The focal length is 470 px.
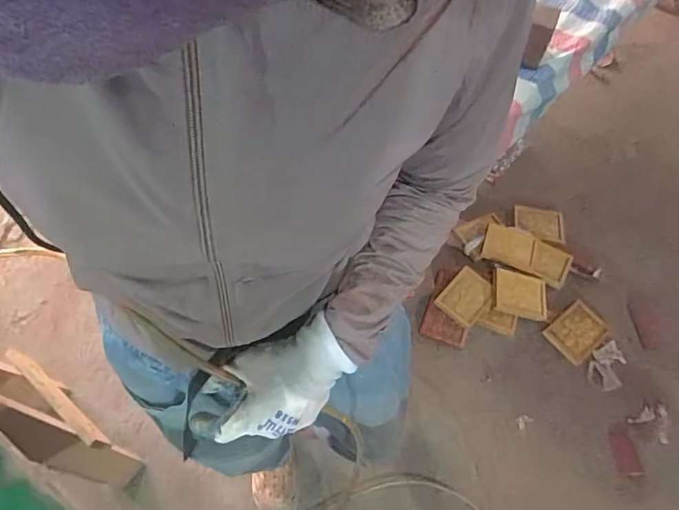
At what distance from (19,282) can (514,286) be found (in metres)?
1.564

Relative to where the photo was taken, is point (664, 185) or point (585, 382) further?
point (664, 185)

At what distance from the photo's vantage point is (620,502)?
1.224 meters

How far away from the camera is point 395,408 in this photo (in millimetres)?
761

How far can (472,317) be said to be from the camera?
1.428 meters

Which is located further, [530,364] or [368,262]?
[530,364]

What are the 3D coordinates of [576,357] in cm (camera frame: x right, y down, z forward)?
(71.0, 30.7, 140.2)

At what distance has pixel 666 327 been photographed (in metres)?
1.522

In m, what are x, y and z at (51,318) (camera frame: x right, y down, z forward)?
(-0.870, 0.191, 1.414)

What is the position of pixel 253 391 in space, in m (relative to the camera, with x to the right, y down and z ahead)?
(-0.075, 0.119, 0.407)

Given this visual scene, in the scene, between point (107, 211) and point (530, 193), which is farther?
point (530, 193)

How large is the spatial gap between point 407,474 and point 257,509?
392 mm

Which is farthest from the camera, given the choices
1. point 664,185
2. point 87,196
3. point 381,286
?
point 664,185

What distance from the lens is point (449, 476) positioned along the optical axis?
122.5cm

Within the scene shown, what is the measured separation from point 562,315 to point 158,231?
1.492m

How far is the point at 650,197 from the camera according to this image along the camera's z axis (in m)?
1.805

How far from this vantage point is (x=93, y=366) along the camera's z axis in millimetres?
1342

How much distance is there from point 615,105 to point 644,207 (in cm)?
51.4

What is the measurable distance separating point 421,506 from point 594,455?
512 millimetres

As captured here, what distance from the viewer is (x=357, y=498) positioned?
1181 millimetres

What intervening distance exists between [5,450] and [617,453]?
55.70 inches

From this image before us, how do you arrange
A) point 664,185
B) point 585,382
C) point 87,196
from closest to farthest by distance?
point 87,196 → point 585,382 → point 664,185

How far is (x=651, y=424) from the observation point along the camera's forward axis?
131.2cm
